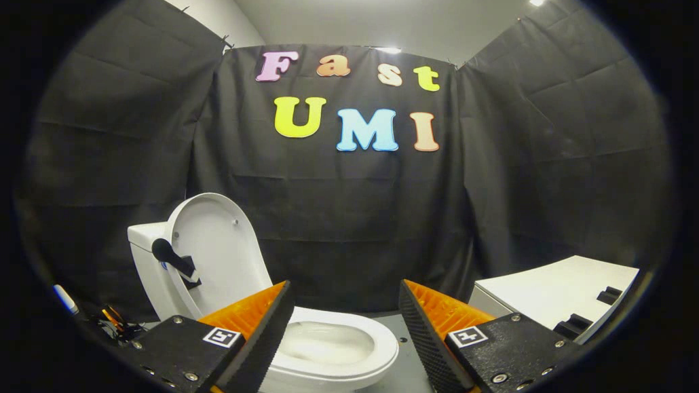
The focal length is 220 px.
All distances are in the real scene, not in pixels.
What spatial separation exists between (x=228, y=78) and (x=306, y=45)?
29.38 inches

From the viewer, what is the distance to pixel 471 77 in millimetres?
1234

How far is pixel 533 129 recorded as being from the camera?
0.731 meters

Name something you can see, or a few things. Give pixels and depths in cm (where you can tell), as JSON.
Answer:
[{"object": "white flat-topped cabinet", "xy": [556, 292]}, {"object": "white oval toilet lid", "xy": [218, 250], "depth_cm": 48.0}, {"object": "white ceramic toilet", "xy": [332, 359]}, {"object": "black handle-like fitting", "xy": [173, 258]}, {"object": "white tank", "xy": [146, 237]}]

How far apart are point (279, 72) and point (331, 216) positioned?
4.243 ft

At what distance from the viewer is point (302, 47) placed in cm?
147.3

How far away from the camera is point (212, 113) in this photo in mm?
1238

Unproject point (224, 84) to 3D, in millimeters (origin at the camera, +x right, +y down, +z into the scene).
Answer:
(-962, -971, 1293)

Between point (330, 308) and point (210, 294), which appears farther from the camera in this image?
point (330, 308)

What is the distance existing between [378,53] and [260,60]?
3.228ft

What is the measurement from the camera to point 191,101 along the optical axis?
1.134 m

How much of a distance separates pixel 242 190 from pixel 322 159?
1.674 ft

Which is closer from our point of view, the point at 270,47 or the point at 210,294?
the point at 210,294

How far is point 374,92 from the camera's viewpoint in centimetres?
138.1

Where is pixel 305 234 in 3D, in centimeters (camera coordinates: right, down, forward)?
(-24.1, 23.7, 117.4)

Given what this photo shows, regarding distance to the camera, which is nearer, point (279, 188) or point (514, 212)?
point (514, 212)

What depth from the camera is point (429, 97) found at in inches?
54.79

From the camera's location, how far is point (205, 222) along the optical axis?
0.454 m
